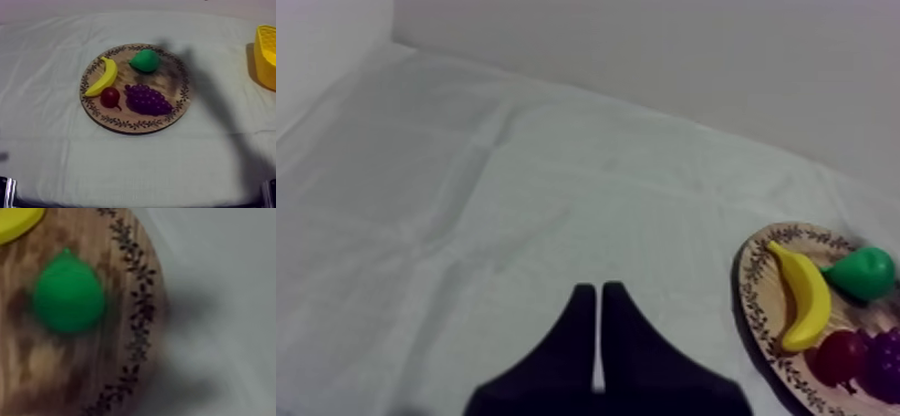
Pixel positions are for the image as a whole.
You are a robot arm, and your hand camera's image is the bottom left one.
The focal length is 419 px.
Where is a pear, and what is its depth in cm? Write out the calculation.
Position in the image: (68, 294)
Opposite edges: (43, 323), (94, 271)
Span in the image = √((94 − 43)² + (323 − 271)²) = 73 px
True span ≈ 6.3 cm
Depth = focal length × true span ÷ span in the image = 419 × 6.3 ÷ 73 = 36.2 cm
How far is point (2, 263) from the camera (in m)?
0.38
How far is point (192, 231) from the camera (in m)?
0.43
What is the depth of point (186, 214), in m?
0.43
